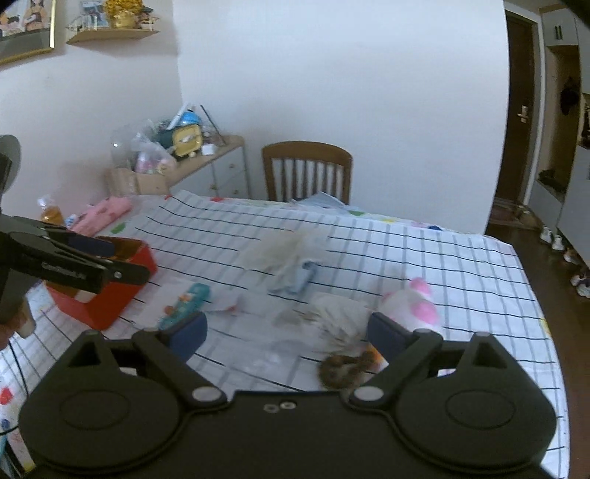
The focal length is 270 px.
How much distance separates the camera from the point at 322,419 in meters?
0.049

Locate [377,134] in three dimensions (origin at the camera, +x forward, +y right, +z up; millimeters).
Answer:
(1108, 397, 527)

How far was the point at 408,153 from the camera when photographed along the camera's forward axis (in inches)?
43.61

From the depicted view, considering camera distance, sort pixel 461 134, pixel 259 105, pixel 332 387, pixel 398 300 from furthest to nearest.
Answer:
1. pixel 259 105
2. pixel 461 134
3. pixel 398 300
4. pixel 332 387

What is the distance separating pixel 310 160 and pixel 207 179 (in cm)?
45.7

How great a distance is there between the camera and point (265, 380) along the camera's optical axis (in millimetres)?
302

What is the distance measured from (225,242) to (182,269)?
11.3cm

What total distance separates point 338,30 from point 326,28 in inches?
2.01

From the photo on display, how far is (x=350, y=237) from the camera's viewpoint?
0.549 metres

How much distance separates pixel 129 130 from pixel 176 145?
233 millimetres

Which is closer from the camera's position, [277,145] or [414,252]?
[414,252]

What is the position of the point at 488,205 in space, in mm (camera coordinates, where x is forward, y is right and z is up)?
(1092, 995, 230)

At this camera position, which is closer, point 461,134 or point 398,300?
point 398,300

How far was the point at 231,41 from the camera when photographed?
1.019 meters

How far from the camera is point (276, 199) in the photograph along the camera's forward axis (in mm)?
1393

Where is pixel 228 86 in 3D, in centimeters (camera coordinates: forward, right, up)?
(116.4, -30.2, 82.6)

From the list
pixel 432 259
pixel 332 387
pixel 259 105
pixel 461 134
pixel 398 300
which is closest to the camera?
pixel 332 387

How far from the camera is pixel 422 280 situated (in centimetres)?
32.0

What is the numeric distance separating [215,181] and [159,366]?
3.781 ft

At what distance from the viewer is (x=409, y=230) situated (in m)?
0.556

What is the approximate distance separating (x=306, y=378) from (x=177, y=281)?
27.0 centimetres

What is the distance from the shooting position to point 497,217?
2.029 metres
